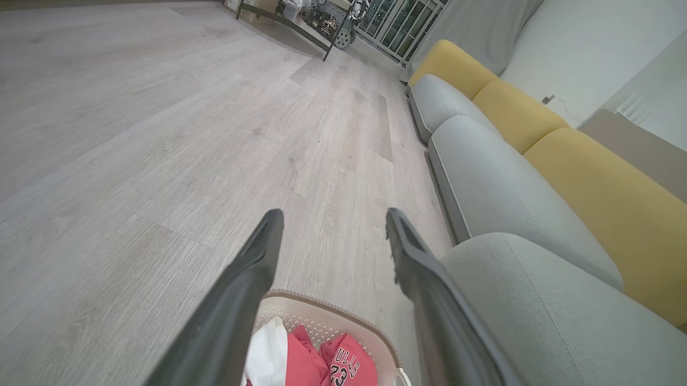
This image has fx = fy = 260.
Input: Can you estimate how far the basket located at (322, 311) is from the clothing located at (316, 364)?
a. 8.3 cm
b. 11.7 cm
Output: a. 8.3 cm
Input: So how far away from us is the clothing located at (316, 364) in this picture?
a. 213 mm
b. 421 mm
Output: b. 421 mm
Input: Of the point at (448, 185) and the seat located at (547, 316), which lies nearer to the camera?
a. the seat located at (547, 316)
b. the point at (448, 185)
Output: a. the seat located at (547, 316)
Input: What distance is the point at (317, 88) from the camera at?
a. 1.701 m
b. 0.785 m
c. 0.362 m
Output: a. 1.701 m
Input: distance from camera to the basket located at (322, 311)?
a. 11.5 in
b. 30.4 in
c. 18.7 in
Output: c. 18.7 in
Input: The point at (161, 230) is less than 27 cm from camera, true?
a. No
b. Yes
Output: a. No
